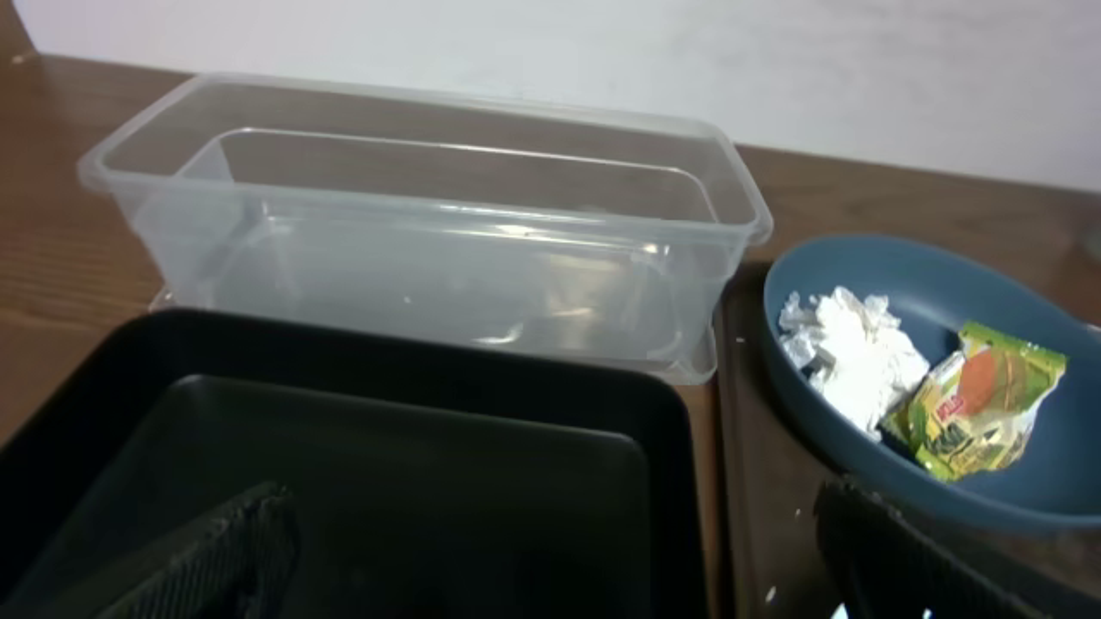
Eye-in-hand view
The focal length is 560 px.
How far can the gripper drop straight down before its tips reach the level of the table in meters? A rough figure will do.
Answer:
Approx. 0.16 m.
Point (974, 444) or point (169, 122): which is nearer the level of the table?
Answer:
Point (974, 444).
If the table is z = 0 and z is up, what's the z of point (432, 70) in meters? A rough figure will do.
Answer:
Approx. 0.03 m.
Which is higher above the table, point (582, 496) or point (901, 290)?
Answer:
Point (901, 290).
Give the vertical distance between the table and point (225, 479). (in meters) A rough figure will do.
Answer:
Approx. 0.00 m.
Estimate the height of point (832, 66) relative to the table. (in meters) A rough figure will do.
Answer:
Approx. 0.09 m.
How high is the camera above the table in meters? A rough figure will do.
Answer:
Approx. 0.25 m.
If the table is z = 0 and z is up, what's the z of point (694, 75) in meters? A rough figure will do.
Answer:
Approx. 0.06 m.
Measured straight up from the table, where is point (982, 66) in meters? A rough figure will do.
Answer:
Approx. 0.10 m.
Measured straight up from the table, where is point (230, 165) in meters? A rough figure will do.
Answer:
Approx. 0.05 m.
